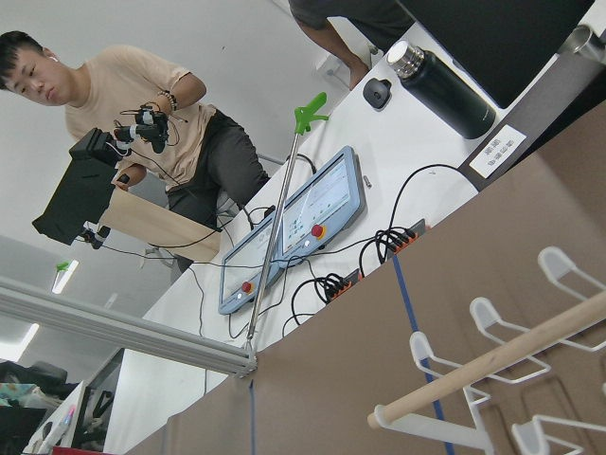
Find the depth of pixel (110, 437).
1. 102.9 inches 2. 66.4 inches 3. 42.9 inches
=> 2
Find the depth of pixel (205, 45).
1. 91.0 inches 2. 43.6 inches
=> 1
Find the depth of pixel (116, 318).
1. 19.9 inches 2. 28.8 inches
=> 2
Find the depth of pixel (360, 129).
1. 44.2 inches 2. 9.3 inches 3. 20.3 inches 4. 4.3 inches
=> 1
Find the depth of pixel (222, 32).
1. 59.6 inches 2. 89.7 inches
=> 2
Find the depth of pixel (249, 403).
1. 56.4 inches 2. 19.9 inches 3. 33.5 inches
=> 3
